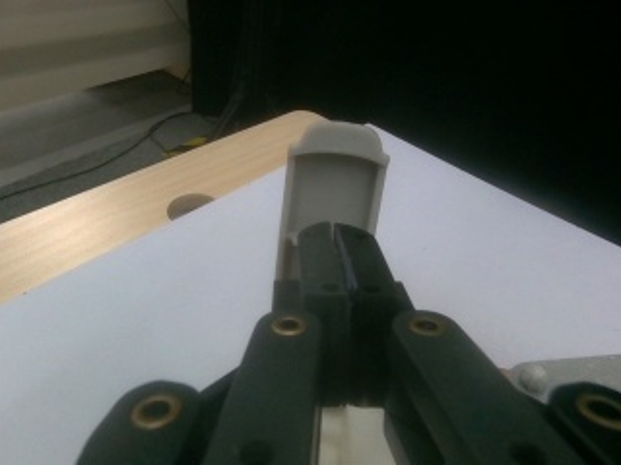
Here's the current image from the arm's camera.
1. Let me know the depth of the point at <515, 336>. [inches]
I'd say 12.0 inches.
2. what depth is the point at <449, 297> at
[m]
It's roughly 0.323 metres from the lens.
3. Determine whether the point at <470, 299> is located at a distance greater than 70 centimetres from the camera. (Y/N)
N
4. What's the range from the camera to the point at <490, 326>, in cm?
About 30.8 centimetres.
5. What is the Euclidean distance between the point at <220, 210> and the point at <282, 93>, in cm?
Estimated: 92.6 centimetres.
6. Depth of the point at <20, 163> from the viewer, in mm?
Close to 1347 millimetres.
